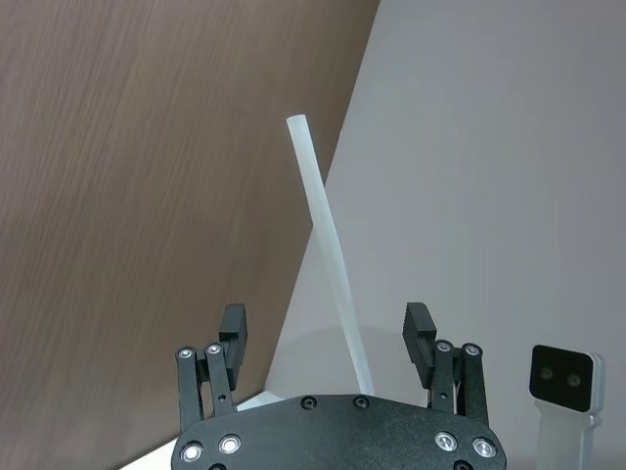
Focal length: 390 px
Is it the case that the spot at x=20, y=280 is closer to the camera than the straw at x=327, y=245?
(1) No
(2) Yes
1
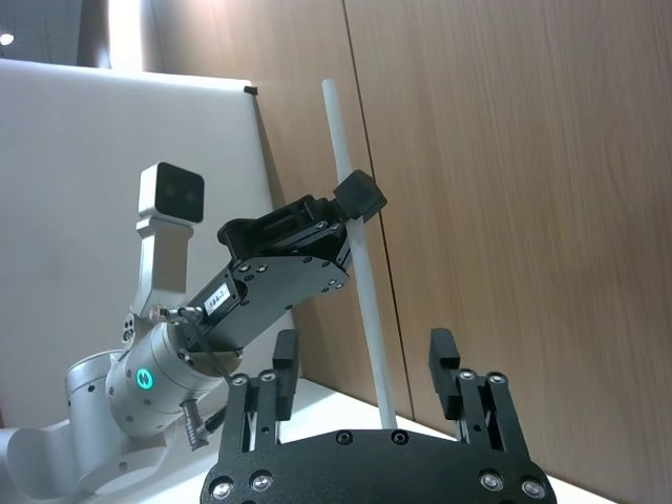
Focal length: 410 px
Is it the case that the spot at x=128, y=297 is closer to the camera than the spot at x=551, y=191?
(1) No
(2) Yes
1
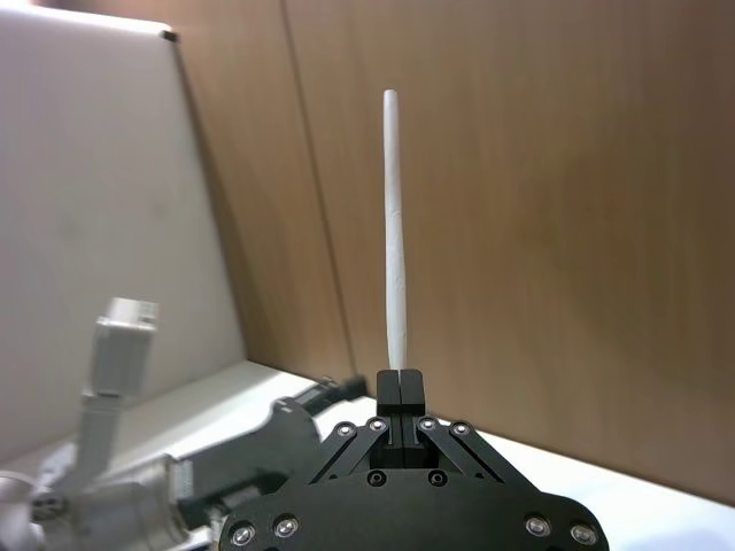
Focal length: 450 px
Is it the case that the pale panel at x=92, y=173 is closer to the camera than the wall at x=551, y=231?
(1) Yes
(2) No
2
